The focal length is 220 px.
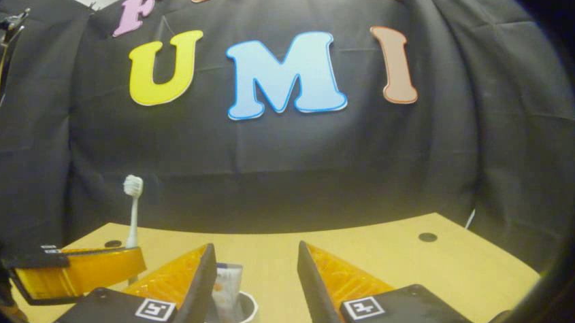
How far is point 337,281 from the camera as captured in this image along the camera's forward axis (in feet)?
0.31

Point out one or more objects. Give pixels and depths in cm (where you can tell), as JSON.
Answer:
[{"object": "toothbrush", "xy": [133, 210]}, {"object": "toothpaste tube", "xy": [228, 290]}, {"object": "light wooden desktop", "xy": [420, 279], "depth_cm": 27.4}]

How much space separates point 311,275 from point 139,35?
3.342ft

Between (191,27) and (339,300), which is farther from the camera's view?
(191,27)

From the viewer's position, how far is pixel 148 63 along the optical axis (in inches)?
23.26

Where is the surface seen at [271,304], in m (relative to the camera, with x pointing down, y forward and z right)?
(0.234, 0.251, -0.015)

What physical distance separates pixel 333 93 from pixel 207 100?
369 millimetres

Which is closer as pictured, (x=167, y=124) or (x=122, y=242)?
(x=122, y=242)

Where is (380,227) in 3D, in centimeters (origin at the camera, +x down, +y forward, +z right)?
(19.9, 53.1, 25.5)

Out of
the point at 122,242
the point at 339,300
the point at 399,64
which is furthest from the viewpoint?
the point at 399,64

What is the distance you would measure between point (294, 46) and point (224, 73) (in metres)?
0.23

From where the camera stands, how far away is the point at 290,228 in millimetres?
607

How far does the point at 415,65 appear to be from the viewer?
557 mm

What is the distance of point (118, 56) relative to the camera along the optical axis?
1.933ft

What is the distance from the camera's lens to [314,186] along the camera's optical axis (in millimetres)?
595

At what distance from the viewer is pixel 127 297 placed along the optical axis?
0.177ft

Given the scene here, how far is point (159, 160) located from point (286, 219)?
44.6 cm

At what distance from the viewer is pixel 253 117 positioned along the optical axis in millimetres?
594
